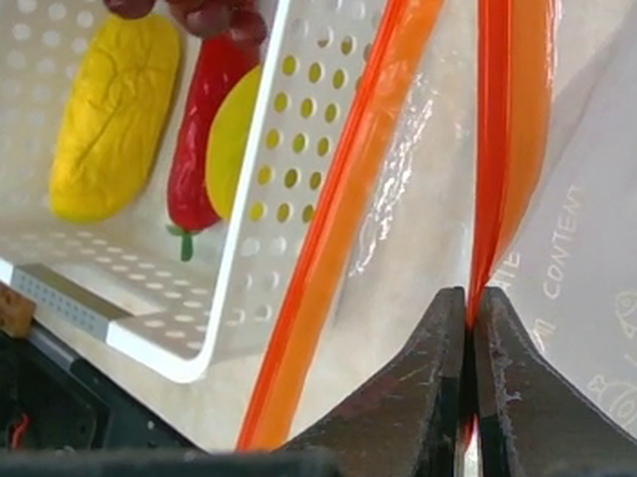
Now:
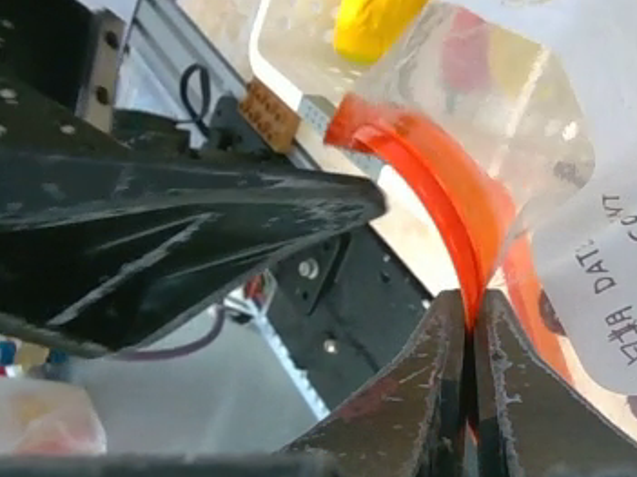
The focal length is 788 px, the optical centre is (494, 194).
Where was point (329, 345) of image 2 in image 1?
out of view
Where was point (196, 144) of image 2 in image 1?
out of view
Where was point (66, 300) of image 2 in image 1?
moved
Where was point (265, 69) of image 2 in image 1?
out of view
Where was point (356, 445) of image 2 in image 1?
on the gripper
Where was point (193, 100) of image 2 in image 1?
out of view
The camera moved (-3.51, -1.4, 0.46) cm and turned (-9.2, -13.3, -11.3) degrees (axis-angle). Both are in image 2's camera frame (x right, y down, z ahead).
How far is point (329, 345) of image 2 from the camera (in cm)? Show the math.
In image 1: out of view, so can't triangulate
Depth ≈ 51.4 cm
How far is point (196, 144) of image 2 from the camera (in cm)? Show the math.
In image 1: out of view, so can't triangulate
Depth ≈ 64.4 cm
